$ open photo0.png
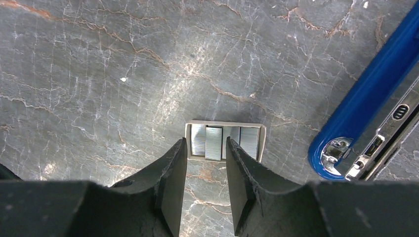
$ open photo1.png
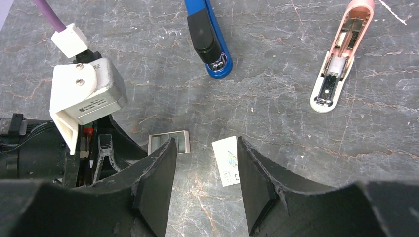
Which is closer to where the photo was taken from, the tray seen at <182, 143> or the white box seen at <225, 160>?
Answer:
white box
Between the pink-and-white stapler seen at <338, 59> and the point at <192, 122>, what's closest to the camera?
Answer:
pink-and-white stapler seen at <338, 59>
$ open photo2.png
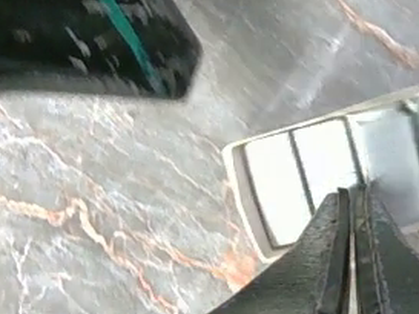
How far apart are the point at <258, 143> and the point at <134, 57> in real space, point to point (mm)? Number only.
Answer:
56
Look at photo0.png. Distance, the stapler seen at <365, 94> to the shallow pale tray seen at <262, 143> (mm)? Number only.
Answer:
73
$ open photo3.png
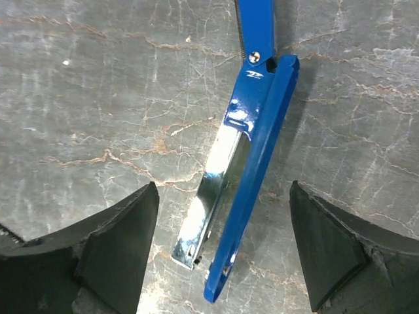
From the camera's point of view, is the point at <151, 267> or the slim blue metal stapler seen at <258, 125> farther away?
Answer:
point at <151, 267>
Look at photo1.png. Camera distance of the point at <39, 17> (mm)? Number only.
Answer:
461
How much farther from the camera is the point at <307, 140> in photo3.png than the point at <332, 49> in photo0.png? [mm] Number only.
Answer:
31
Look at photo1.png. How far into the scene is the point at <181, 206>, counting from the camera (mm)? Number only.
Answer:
280
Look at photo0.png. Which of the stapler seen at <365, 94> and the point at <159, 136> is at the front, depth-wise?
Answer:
stapler seen at <365, 94>
